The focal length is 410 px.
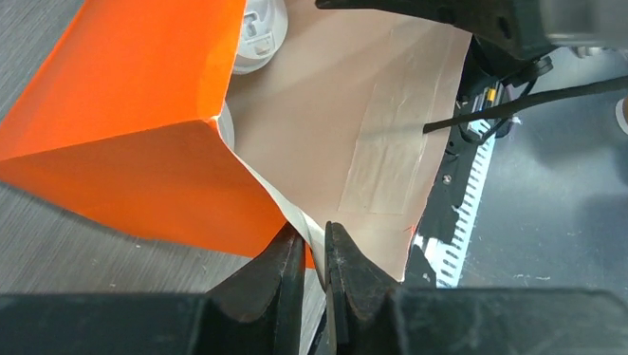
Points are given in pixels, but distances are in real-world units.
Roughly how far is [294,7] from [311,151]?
0.12 m

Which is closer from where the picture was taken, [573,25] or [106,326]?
[106,326]

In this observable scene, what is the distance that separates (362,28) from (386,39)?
2.5cm

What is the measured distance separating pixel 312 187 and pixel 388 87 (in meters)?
0.07

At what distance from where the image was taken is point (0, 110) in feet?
1.06

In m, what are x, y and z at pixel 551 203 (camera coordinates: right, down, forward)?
(0.306, 0.033, 0.520)

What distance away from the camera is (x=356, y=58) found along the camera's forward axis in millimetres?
248

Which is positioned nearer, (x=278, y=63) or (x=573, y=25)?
(x=573, y=25)

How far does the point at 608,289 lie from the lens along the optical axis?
1.714ft

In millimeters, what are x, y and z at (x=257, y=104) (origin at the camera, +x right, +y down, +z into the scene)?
(-41, -52, 297)

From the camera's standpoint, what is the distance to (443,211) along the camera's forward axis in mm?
453

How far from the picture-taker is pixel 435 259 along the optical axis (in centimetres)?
43.6

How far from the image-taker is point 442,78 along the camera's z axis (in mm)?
201

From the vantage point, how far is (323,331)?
0.38 m

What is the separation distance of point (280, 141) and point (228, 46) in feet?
0.47

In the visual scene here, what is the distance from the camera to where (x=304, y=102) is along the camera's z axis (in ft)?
0.87

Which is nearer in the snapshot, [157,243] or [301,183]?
[301,183]
